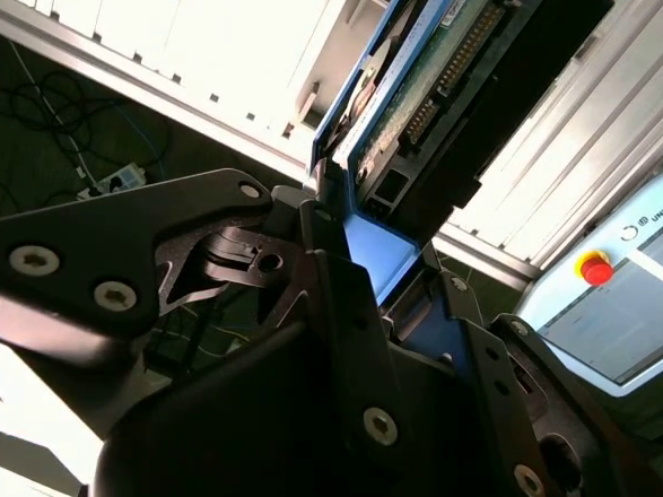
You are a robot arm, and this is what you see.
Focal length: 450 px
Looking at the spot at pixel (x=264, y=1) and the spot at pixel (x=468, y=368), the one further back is the spot at pixel (x=264, y=1).
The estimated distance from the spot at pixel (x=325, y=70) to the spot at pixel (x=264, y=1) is 8.1 cm.
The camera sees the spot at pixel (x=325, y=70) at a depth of 42.1 cm.
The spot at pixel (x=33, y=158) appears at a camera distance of 135.2 cm.
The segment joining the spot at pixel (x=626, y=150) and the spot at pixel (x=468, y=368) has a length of 48.1 cm.
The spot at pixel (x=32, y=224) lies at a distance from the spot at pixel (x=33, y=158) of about 157.2 cm.
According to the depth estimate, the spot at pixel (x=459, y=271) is 158.2 cm from the camera.
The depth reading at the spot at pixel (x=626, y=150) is 46.2 cm.
